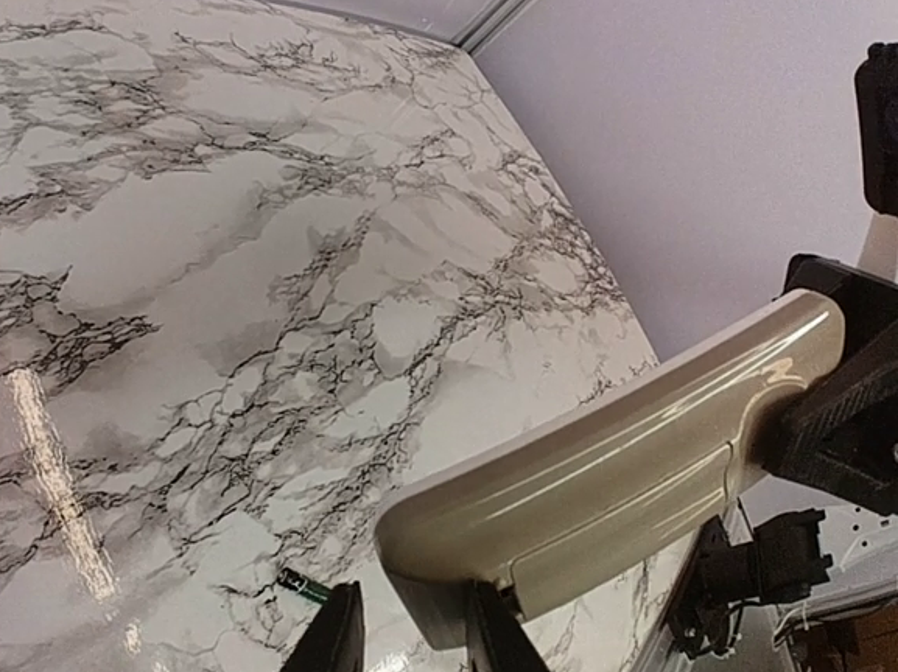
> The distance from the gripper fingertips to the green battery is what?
162 millimeters.
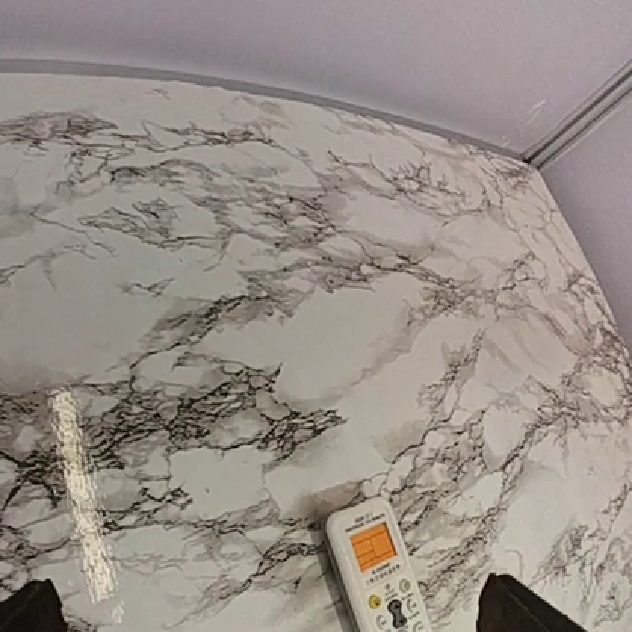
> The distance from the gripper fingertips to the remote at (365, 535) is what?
208 millimeters.
